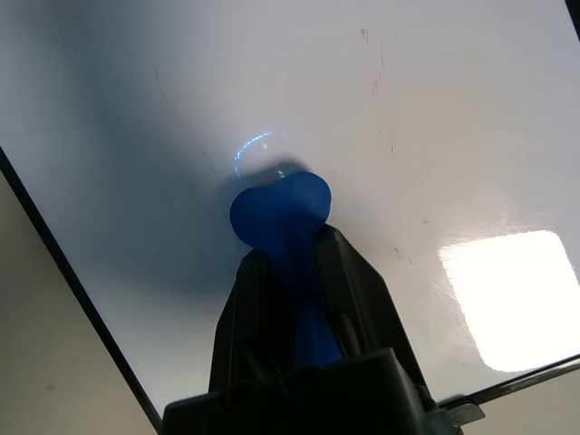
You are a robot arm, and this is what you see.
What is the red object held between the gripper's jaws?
The held object is blue, not red.
What is the distance between the camera and the point at (x=282, y=207) in cm?
Estimated at 12.6cm.
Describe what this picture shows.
A black gripper holds a blue object with a rounded, two-lobed end over a glossy white surface that has faint reddish marks and a bright reflection.
How far does the surface at (x=205, y=408) lie from the point of view of this shot in cm?
Depth: 6.9cm.
From the surface at (x=264, y=166), how far is the point at (x=282, y=207) in cm?
I get 2.9cm.
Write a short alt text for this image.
A black gripper grasping a blue object above a shiny, marked white panel.
